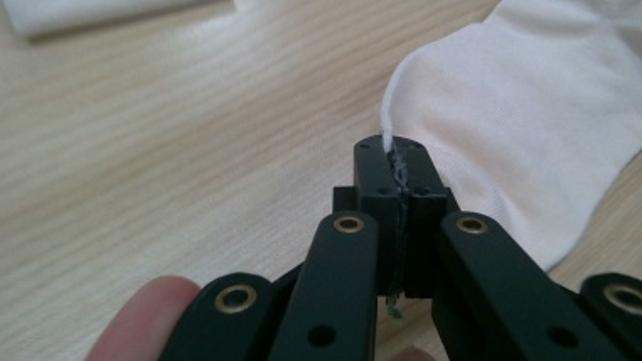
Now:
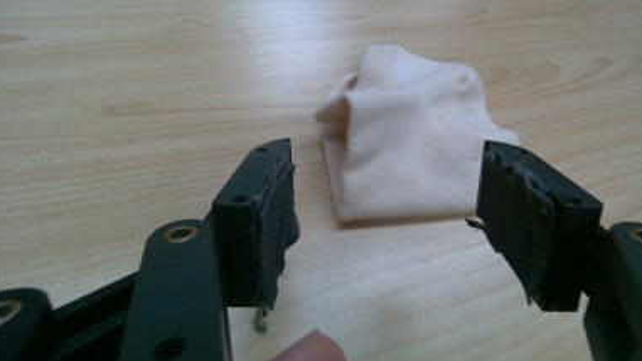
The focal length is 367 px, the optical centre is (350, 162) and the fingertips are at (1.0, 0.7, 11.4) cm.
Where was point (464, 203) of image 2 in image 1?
out of view
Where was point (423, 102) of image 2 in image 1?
out of view
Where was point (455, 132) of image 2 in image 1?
out of view
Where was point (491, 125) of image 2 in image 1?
out of view
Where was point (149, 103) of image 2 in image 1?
out of view
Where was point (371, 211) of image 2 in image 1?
[47, 19]
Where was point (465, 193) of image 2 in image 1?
out of view
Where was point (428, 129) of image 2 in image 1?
out of view
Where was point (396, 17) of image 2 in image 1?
out of view
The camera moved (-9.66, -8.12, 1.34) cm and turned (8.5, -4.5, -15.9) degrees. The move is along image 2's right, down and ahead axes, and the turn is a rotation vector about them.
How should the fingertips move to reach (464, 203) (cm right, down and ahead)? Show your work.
In image 1: out of view, so can't triangulate
Depth by eye ≈ 15.2 cm
Right of the camera = (x − centre x) × depth ÷ focal length = (464 − 350) × 15.2 ÷ 367 = 4.7 cm
Down from the camera = (y − centre y) × depth ÷ focal length = (203 − 162) × 15.2 ÷ 367 = 1.7 cm
From the fingertips = (right, down, depth) − fingertips = (4.7, 1.7, 15.2) − (1.0, 0.7, 11.4) = (3.7, 1.0, 3.8) cm
Would closing now pinch that exact spot? no
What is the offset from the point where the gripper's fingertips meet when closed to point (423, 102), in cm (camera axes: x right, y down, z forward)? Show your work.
In image 1: out of view, so can't triangulate
Depth by eye ≈ 16.1 cm
Right of the camera = (x − centre x) × depth ÷ focal length = (423 − 350) × 16.1 ÷ 367 = 3.2 cm
Down from the camera = (y − centre y) × depth ÷ focal length = (102 − 162) × 16.1 ÷ 367 = -2.6 cm
From the fingertips = (right, down, depth) − fingertips = (3.2, -2.6, 16.1) − (1.0, 0.7, 11.4) = (2.2, -3.3, 4.7) cm
Would closing now pinch that exact spot? no
